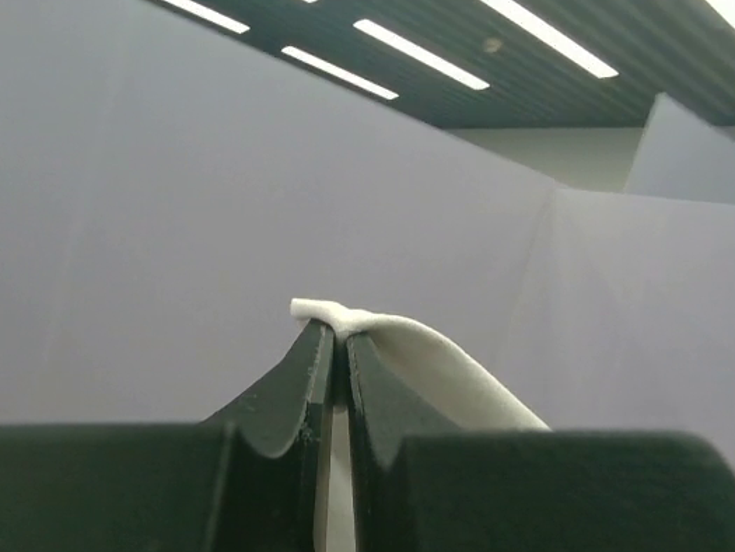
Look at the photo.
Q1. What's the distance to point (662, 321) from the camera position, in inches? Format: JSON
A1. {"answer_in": 35.3}

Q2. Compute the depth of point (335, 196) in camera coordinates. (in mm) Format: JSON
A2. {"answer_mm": 721}

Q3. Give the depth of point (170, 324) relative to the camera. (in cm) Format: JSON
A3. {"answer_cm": 63.4}

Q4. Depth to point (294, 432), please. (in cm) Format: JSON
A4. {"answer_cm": 7.3}

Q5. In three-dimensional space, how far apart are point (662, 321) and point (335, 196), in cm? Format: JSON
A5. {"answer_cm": 57.2}

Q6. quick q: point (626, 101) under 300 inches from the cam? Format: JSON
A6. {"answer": true}

